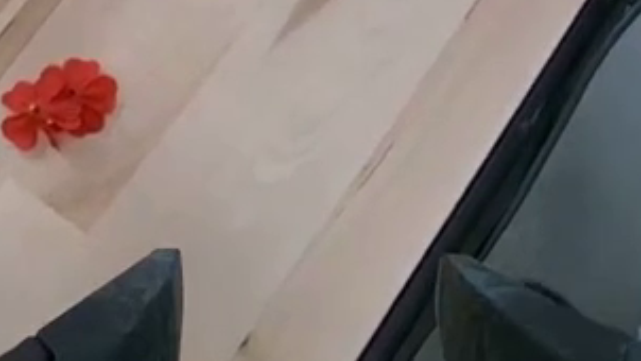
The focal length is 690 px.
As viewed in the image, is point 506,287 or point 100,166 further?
point 100,166

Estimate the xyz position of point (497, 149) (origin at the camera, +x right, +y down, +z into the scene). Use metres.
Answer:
(0.092, -0.016, 0.370)

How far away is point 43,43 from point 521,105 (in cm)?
24.5

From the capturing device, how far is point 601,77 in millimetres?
1371

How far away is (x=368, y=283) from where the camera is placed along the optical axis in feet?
1.134

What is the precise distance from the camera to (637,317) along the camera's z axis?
1358mm

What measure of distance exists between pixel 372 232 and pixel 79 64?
0.163 m

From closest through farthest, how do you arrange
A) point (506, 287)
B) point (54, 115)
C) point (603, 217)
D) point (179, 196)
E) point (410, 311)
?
point (506, 287) < point (54, 115) < point (179, 196) < point (410, 311) < point (603, 217)

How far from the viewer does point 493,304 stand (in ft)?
0.298

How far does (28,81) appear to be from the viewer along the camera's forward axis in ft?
1.000

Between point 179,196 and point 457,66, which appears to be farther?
point 457,66

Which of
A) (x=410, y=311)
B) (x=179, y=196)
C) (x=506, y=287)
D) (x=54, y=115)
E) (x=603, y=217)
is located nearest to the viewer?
(x=506, y=287)

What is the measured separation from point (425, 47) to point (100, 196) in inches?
7.11

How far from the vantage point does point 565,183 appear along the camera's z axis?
4.388ft

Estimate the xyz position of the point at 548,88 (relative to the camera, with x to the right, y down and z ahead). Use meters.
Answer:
(0.122, -0.050, 0.381)

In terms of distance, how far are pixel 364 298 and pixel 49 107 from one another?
17.5 centimetres

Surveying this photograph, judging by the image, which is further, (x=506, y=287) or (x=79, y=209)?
(x=79, y=209)

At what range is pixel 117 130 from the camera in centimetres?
31.5

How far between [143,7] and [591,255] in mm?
1200

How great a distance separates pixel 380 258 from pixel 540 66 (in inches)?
5.37

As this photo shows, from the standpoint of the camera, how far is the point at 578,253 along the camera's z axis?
1.335 meters

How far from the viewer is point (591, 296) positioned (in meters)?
1.336

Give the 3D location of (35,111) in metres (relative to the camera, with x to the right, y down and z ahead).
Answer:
(-0.128, -0.031, 0.298)
